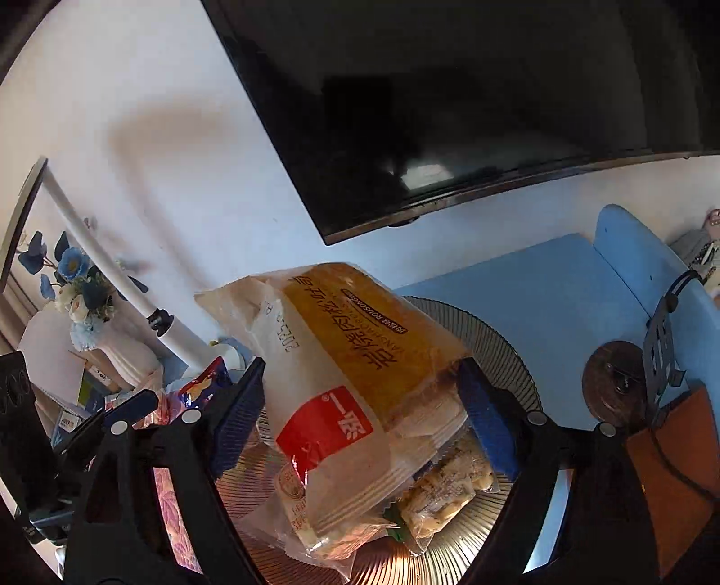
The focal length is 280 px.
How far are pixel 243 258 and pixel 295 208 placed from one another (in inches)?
4.15

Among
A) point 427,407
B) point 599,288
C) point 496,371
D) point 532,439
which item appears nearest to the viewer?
point 532,439

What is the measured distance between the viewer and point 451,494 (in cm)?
14.1

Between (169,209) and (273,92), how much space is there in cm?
24.4

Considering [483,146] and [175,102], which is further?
[175,102]

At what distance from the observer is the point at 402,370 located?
99 millimetres

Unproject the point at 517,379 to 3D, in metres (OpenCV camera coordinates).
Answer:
(0.104, 0.059, 0.158)

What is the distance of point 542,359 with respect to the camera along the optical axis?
230 mm

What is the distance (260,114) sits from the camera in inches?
5.74

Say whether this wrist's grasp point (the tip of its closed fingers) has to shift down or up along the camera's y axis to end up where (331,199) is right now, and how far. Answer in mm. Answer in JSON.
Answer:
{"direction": "up", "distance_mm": 101}

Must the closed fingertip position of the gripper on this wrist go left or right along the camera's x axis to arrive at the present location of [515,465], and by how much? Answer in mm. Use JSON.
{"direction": "right", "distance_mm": 41}

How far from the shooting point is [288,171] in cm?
17.3

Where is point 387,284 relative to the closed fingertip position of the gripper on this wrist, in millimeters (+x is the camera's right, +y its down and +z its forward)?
(34, -46, 250)

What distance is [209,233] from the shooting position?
1.031 ft

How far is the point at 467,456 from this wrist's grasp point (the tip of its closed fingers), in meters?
0.104

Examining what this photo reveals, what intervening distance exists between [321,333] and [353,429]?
0.134 feet

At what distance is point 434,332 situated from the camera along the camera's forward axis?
116mm

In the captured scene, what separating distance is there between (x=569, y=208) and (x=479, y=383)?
0.345 m

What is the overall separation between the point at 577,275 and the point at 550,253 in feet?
0.179

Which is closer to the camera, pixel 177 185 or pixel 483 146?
pixel 483 146

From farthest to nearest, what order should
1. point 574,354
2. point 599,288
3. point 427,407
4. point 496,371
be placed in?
point 599,288 → point 574,354 → point 496,371 → point 427,407

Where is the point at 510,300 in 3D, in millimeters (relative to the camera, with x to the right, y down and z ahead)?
(176, 11, 295)

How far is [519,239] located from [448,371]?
30.5 cm

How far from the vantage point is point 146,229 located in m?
0.299

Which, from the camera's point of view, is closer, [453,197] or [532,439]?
[532,439]

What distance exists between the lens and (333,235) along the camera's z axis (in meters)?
0.205

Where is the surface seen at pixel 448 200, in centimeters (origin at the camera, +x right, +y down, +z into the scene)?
(6.2, -6.5, 18.5)
